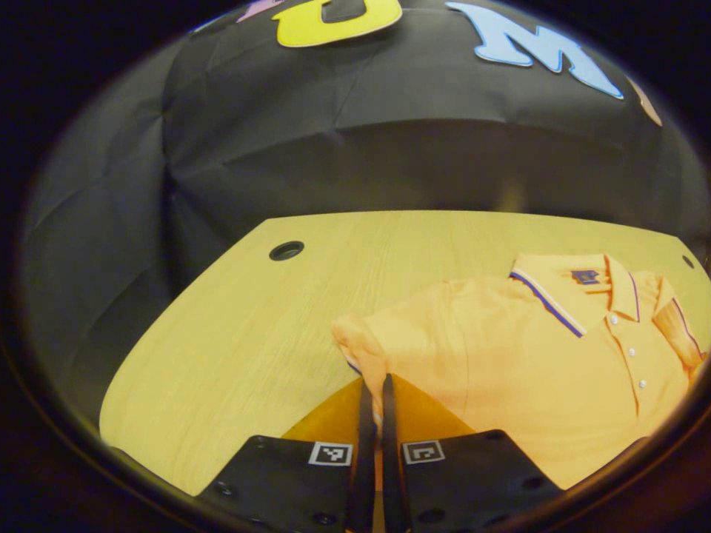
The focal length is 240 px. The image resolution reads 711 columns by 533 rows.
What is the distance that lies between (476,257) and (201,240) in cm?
87.9

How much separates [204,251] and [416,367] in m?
0.887

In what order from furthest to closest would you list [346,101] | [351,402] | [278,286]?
[346,101] > [278,286] > [351,402]

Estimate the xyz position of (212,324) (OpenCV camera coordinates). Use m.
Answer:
(-0.183, 0.082, 0.253)

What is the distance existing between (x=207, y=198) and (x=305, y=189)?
390 mm

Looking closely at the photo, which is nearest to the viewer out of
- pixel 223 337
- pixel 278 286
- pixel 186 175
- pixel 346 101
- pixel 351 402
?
pixel 351 402

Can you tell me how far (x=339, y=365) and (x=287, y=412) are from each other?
0.215 ft

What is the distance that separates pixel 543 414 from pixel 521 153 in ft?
1.438

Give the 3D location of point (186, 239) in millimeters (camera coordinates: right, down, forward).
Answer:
(-677, -124, 764)

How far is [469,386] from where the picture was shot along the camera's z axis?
0.141m

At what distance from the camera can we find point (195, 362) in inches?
7.97

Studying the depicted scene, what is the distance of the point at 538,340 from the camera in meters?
0.153

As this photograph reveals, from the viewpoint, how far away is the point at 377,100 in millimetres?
344

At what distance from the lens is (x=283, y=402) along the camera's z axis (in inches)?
6.25

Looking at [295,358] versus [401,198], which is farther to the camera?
[401,198]

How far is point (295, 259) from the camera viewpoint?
34.2cm

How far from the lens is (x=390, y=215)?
41.1 cm

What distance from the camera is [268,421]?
0.143m

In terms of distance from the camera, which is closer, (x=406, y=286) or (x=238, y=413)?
(x=238, y=413)

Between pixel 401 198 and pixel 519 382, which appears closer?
pixel 519 382

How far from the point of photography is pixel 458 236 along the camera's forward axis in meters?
0.313

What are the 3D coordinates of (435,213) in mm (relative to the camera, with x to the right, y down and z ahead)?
(140, -108, 394)

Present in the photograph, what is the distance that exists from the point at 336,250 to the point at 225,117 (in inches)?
22.98
